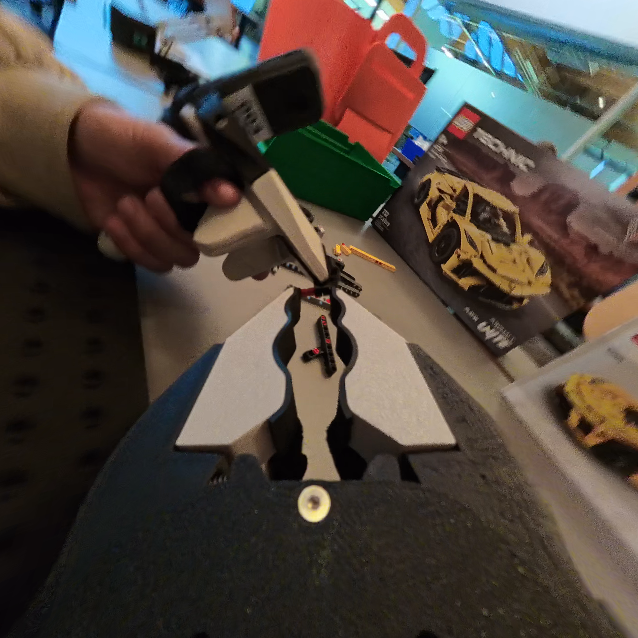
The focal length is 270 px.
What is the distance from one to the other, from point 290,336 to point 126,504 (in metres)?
0.065

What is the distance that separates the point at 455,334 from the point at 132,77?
0.732 meters

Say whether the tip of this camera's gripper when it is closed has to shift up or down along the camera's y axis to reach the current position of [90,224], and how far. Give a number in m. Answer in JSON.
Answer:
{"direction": "up", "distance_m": 0.049}

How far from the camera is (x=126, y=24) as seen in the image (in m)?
0.521

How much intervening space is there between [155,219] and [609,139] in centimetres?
485.9

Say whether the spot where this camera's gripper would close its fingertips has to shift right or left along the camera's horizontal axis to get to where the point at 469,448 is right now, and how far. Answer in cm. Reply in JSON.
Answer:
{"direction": "right", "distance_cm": 3.6}

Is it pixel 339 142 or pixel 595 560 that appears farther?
pixel 339 142

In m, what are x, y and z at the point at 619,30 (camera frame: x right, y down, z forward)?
(2.867, -2.750, 2.553)

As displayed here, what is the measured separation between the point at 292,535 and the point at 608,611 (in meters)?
0.370

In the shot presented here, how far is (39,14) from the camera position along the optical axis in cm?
138.9

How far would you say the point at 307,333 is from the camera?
277mm

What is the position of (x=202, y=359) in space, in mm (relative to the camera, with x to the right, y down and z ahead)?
(-39, 13, 89)

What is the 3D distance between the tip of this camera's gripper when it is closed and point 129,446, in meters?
0.109

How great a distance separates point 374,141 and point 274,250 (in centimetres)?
71.1

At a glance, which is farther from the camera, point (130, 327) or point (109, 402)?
point (130, 327)

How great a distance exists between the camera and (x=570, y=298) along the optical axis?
0.398 meters

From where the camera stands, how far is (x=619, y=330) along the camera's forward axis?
12.22 inches

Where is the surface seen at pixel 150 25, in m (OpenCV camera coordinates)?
(-0.346, -0.601, 0.549)

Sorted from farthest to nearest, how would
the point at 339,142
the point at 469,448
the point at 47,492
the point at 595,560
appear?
the point at 339,142 > the point at 595,560 > the point at 47,492 > the point at 469,448

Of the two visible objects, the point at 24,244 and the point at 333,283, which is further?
the point at 24,244

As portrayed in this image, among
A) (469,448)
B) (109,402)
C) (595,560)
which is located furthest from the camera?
(595,560)

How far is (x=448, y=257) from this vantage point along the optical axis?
0.509m

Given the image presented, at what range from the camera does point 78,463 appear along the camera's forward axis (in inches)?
4.63

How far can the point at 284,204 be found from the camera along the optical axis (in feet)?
0.466

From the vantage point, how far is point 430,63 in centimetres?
431.3

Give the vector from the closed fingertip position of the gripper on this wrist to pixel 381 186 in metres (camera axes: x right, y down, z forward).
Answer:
(0.127, -0.253, 0.391)

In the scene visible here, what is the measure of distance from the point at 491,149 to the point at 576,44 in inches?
181.20
